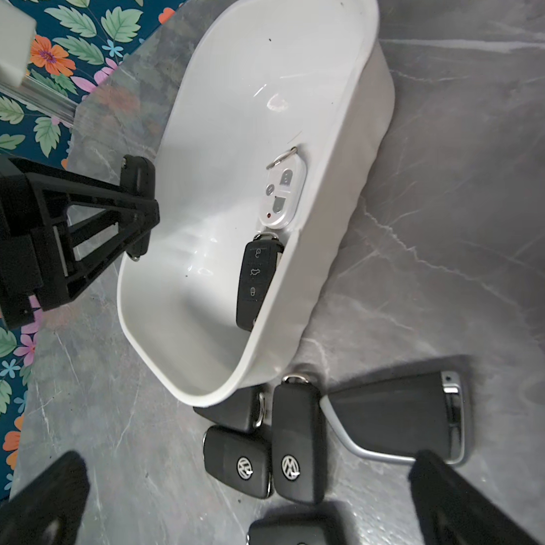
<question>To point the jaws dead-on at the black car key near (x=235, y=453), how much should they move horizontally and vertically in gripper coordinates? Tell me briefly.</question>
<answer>You'd move 0.2cm to the left and 11.3cm down.</answer>
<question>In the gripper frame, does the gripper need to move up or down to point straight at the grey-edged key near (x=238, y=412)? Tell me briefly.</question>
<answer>It's down in the gripper's frame.</answer>
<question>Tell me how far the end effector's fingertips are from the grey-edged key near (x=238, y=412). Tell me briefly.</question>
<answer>approx 14.3cm</answer>
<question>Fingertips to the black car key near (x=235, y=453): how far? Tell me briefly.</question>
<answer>My estimate: 14.6cm.</answer>
